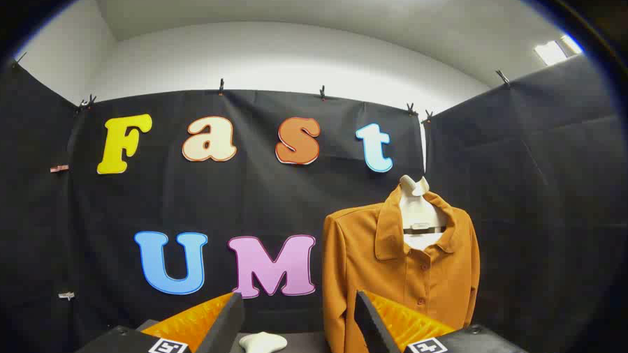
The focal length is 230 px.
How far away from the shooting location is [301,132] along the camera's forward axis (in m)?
1.051

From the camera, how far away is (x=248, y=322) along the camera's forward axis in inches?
30.32

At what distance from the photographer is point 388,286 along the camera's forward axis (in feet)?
1.304

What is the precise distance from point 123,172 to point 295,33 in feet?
4.716

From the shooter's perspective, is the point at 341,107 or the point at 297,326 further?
the point at 341,107

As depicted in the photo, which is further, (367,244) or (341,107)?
(341,107)

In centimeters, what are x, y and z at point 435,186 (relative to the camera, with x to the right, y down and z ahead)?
(70.0, 4.9, 118.6)

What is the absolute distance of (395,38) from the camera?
1.531 metres

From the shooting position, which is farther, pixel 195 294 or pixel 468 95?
pixel 468 95

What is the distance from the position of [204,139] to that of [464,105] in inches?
52.22

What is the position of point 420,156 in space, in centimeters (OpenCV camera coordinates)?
(62.8, -14.8, 125.4)

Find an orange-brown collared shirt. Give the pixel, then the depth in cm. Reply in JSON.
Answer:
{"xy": [402, 274], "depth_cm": 41.1}

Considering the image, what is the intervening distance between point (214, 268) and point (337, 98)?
111.5cm

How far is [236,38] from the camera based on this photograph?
115.6cm

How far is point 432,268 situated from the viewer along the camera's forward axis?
0.422 m

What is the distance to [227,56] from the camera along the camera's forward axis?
1.093 m

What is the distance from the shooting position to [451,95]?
1.568m

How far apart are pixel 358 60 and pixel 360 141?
751 millimetres
